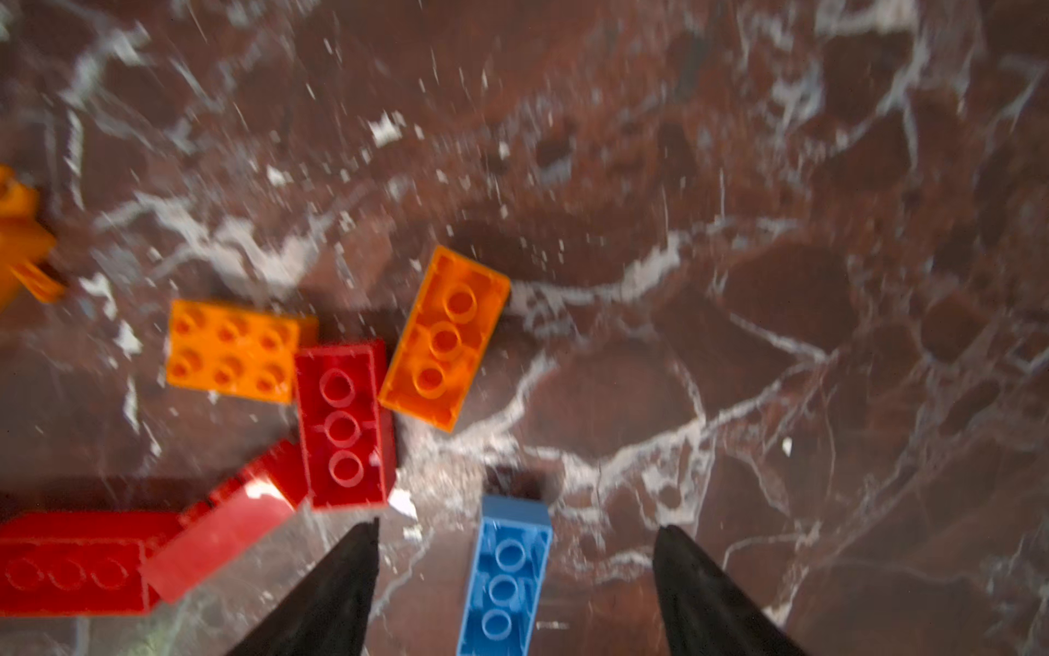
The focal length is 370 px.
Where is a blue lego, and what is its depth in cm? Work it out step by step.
Location: (515, 538)
Opposite edges: (471, 574), (540, 586)
Size in pixels = √((540 − 471)² + (586 − 574)²) = 70 px
Physical size ≈ 3.2 cm
Depth = focal length × physical size / size in pixels = 370 × 3.2 / 70 = 16.9 cm
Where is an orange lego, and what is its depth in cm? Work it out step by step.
Location: (464, 292)
Opposite edges: (412, 415), (475, 263)
Size in pixels = √((475 − 412)² + (415 − 263)²) = 165 px
Physical size ≈ 6.4 cm
Depth = focal length × physical size / size in pixels = 370 × 6.4 / 165 = 14.4 cm
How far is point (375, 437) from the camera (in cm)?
15.8
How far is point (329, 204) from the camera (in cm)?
16.2
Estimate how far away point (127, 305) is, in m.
0.161
